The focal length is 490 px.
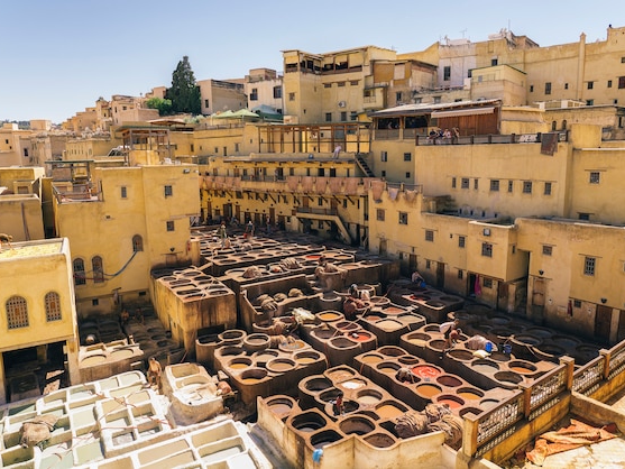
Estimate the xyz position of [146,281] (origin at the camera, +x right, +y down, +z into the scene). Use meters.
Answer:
(-11.07, 3.11, 32.65)

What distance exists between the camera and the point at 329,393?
2146cm

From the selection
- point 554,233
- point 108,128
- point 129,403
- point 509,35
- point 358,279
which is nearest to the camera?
point 129,403

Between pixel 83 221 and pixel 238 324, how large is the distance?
456 inches

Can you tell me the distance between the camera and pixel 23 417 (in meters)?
20.9

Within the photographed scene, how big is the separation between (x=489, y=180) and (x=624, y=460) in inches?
845

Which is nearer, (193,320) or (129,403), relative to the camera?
(129,403)

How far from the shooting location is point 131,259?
32035 mm

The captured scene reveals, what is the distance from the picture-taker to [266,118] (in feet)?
191

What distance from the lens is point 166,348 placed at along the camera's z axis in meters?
27.3

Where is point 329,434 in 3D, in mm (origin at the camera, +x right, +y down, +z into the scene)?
(640, 7602, 18527)

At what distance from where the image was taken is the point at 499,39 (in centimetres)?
5038

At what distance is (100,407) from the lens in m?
21.6

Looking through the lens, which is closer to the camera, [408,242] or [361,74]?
[408,242]

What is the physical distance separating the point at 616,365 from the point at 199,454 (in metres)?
15.1

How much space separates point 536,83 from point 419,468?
43.9 meters

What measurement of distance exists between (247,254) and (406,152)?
50.7 feet

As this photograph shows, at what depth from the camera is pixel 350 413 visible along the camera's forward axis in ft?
64.2

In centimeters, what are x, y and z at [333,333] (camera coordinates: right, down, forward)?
(117, 544, 2673)

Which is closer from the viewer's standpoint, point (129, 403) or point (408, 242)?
point (129, 403)

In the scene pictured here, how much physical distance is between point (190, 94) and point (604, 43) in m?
53.0

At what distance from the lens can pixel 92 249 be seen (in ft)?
101

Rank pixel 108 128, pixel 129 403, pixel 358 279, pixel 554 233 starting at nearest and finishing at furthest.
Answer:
pixel 129 403 → pixel 554 233 → pixel 358 279 → pixel 108 128
